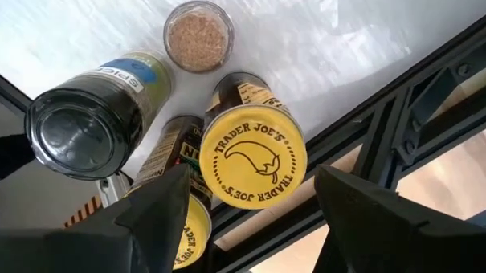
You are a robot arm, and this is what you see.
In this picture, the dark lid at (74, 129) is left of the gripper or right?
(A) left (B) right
(A)

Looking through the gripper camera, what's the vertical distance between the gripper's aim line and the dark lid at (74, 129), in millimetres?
up by 18 mm

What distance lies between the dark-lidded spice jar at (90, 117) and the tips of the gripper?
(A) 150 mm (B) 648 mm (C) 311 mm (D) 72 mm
(D)

